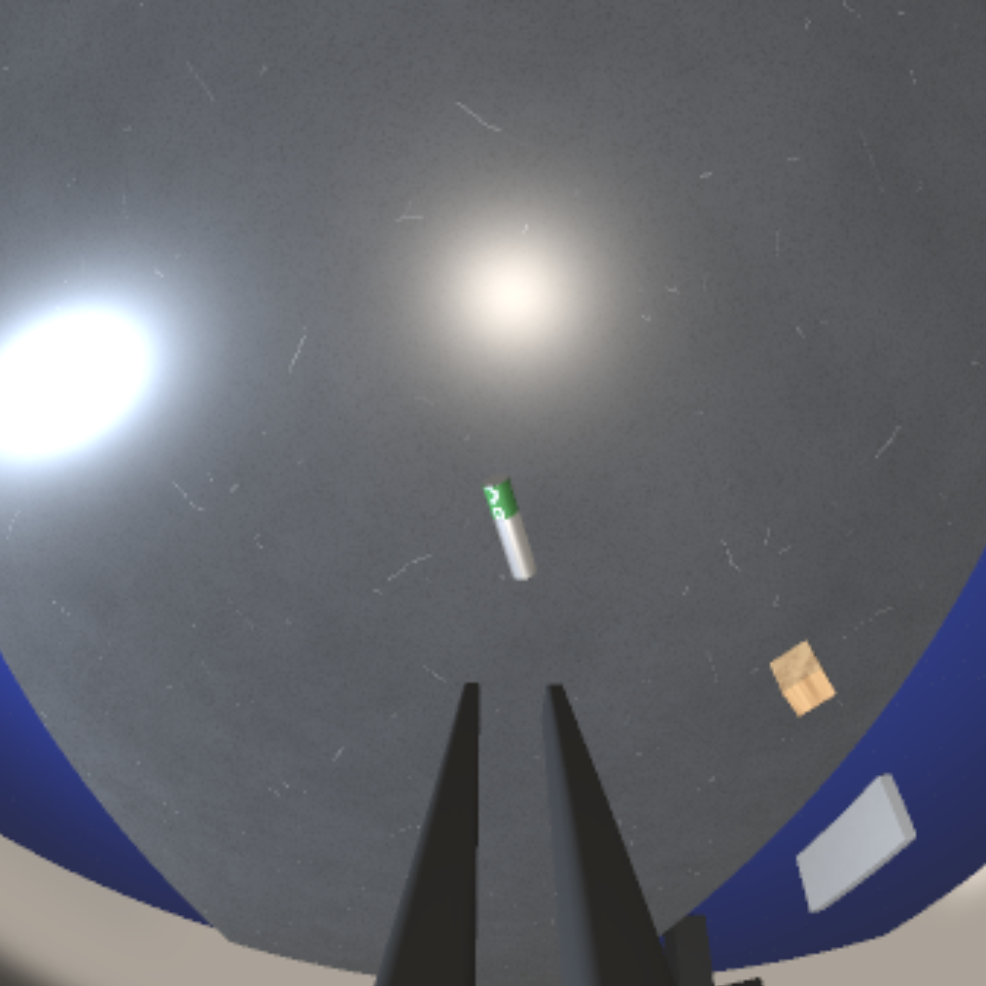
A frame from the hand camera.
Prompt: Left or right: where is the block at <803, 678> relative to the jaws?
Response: Right.

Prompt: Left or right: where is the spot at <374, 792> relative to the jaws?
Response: Left.

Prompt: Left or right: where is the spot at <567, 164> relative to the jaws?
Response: Right.

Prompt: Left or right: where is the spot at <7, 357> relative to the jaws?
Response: Left.

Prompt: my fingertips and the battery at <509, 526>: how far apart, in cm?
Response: 7.9 centimeters.

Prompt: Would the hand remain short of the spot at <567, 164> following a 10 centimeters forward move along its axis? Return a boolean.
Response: False

